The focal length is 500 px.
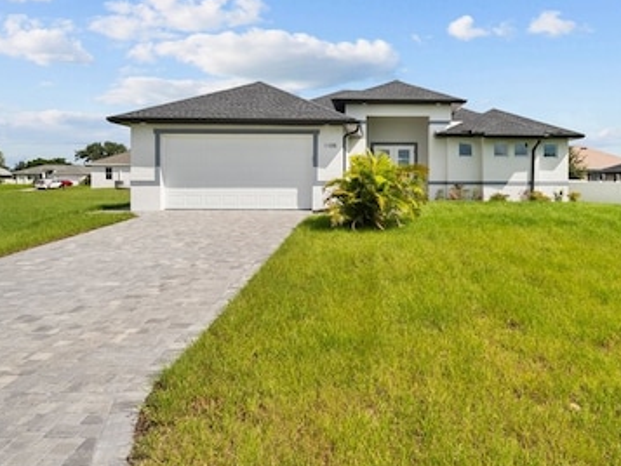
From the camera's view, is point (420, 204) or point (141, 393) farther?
point (420, 204)

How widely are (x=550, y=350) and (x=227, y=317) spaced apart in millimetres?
3272

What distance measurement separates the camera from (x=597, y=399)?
3.32 metres

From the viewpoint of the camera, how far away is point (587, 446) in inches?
111

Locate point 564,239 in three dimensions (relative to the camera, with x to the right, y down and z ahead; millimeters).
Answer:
(4810, 121, 8816)

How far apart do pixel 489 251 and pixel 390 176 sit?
328cm

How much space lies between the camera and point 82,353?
490cm

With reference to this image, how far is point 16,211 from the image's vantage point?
66.9 feet

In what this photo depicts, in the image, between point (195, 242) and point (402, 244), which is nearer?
point (402, 244)

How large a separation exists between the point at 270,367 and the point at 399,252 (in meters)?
4.58

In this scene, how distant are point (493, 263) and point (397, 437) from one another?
484cm

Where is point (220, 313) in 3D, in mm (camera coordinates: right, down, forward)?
(-968, 885, 5865)

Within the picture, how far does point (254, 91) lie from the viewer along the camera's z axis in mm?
18735

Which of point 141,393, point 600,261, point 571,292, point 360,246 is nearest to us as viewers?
point 141,393

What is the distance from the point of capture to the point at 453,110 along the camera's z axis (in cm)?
1962

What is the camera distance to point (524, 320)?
16.1ft

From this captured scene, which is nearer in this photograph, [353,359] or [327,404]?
[327,404]

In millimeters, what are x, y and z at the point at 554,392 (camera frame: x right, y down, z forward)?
(1770, 1148, 3475)

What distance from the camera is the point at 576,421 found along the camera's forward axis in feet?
10.1

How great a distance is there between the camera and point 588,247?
8041 mm

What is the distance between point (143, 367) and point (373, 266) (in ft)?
12.4

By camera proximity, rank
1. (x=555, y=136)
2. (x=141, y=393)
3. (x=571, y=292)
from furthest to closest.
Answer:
(x=555, y=136) → (x=571, y=292) → (x=141, y=393)

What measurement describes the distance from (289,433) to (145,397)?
1285mm
